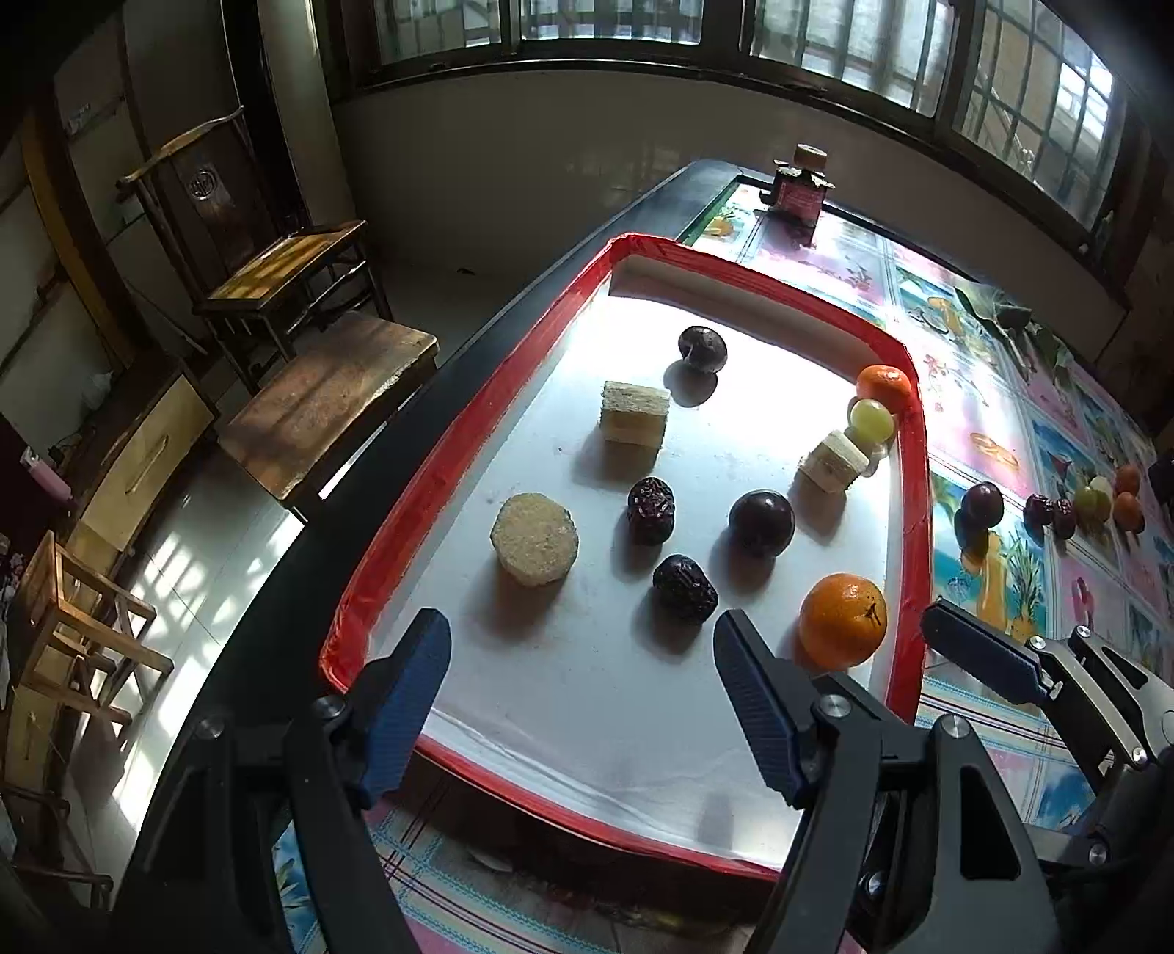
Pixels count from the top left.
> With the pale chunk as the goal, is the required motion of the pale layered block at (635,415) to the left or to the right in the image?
Right.
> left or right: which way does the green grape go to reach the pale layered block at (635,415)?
Left.
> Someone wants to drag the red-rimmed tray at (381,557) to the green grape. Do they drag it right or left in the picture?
Right.
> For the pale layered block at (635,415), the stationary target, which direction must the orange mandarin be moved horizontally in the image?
Left.
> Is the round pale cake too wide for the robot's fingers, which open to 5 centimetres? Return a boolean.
False
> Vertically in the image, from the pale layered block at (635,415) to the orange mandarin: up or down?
Down.
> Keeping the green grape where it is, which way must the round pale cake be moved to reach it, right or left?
Right.
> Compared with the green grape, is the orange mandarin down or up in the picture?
Down.
